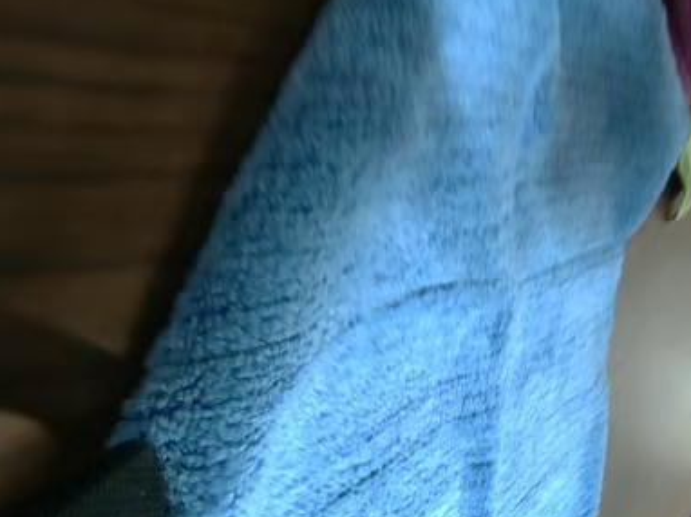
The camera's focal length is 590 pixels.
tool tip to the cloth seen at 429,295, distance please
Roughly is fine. 8 cm
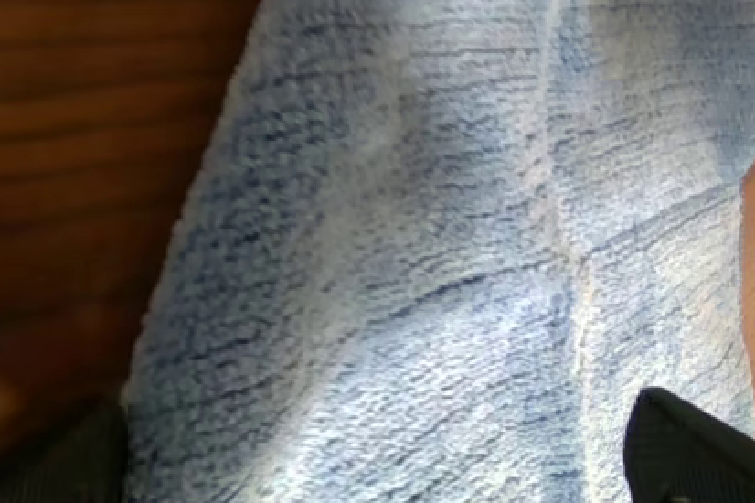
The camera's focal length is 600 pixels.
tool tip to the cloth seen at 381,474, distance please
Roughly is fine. 5 cm
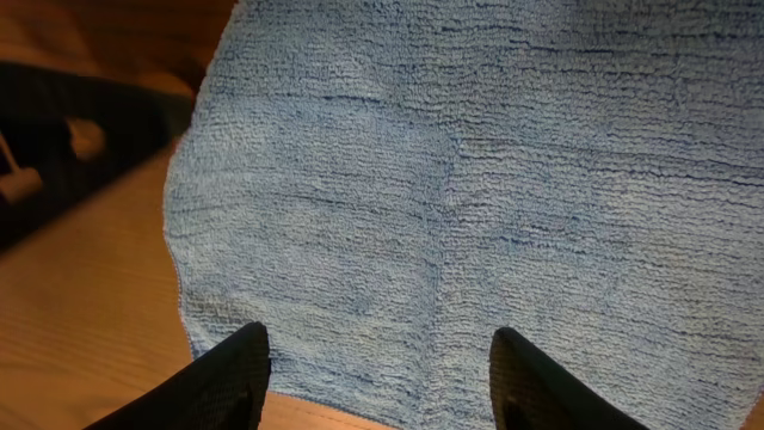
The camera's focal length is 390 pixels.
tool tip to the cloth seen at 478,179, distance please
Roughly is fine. 10 cm
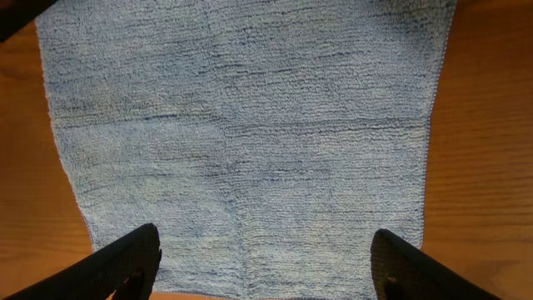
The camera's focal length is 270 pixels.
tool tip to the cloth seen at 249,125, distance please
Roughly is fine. 12 cm
